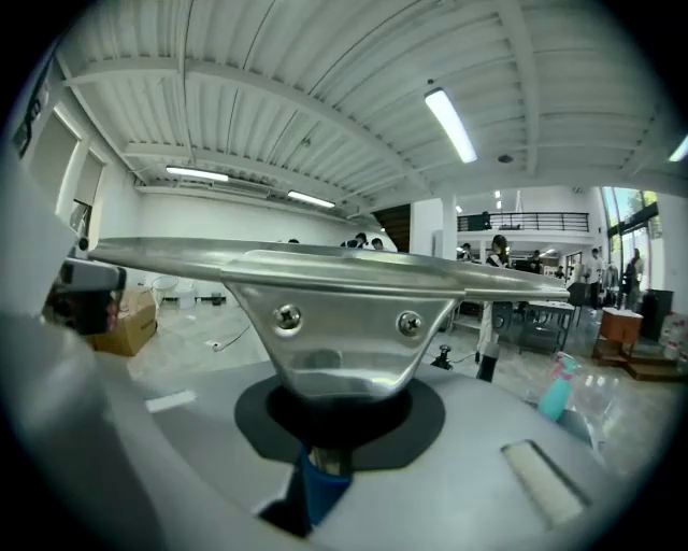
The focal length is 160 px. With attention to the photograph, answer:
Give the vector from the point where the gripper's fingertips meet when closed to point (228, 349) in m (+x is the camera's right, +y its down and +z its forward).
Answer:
(-1.467, 0.939, 1.556)

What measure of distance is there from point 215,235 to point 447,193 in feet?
17.350

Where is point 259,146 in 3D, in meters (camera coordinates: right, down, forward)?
(-1.385, -1.993, 2.058)

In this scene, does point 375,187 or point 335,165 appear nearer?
point 335,165

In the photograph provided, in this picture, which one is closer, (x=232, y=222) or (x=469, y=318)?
(x=469, y=318)

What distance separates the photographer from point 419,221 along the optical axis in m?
3.599

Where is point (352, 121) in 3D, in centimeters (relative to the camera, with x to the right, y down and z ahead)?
(8.1, -185.0, 158.5)

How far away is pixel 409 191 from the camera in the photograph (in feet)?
10.774

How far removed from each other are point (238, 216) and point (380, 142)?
3649mm

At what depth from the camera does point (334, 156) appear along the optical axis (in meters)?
2.422

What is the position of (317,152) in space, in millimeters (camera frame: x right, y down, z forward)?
(-458, -1942, 2301)

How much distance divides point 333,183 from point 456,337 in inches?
154.54

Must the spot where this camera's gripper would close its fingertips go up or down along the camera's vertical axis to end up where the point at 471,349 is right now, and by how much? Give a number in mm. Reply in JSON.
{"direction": "down", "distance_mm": 1089}

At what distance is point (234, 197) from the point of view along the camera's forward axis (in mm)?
3304

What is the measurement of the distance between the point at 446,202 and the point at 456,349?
2.608m

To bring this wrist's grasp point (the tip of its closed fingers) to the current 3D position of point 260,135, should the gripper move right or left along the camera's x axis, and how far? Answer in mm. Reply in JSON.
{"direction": "left", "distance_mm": 1230}

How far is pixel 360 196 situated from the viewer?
13.264 feet

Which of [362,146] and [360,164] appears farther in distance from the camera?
[360,164]

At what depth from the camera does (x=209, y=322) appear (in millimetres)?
2330

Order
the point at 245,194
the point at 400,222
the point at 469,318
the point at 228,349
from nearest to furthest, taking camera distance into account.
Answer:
the point at 228,349
the point at 469,318
the point at 245,194
the point at 400,222

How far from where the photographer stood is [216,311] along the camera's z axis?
2.918 m

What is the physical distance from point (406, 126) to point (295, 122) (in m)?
1.441

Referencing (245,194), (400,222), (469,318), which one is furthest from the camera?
(400,222)

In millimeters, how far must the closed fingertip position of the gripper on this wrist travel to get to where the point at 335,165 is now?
3255

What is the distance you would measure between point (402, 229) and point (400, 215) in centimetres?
39.4

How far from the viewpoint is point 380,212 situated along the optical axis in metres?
4.555

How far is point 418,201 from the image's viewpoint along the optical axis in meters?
3.547
